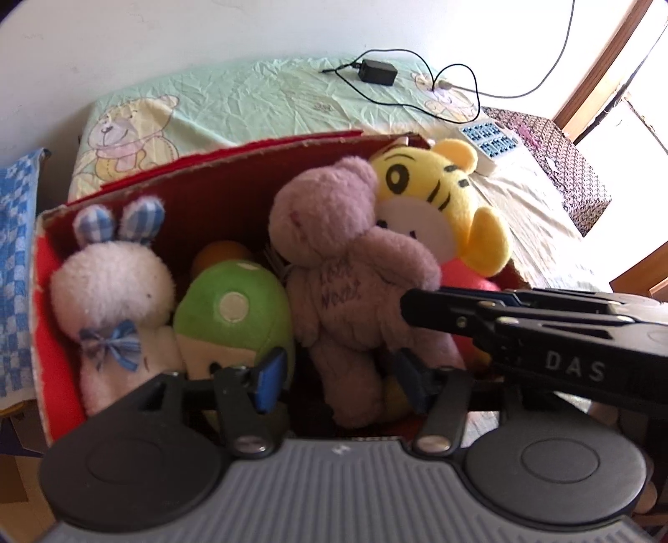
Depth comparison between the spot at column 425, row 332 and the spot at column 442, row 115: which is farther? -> The spot at column 442, row 115, it's more distant.
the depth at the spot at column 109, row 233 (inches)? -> Estimated at 6.0 in.
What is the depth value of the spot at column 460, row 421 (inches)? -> About 2.7 in.
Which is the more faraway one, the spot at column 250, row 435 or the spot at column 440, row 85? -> The farther one is the spot at column 440, row 85.
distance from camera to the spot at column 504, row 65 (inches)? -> It's 28.4 in away.
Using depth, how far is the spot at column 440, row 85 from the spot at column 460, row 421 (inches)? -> 28.0 in
